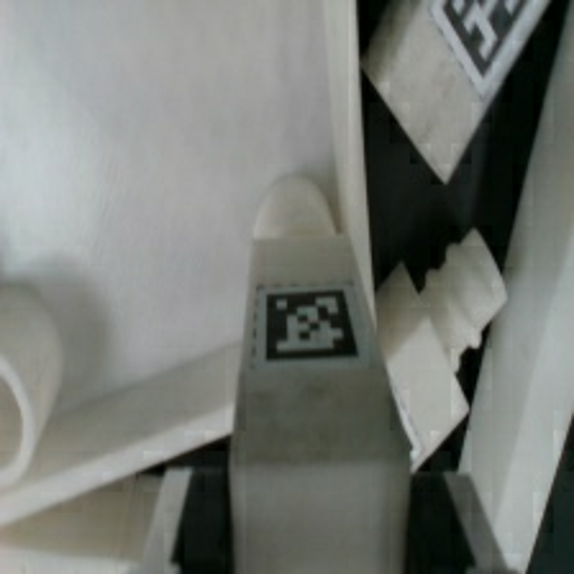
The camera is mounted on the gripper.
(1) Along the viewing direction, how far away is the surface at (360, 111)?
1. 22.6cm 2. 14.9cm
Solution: 2
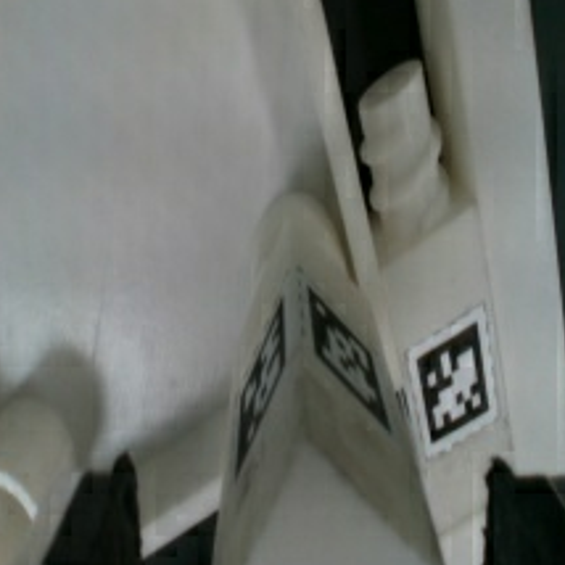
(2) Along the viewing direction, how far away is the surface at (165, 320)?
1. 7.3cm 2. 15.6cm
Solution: 2
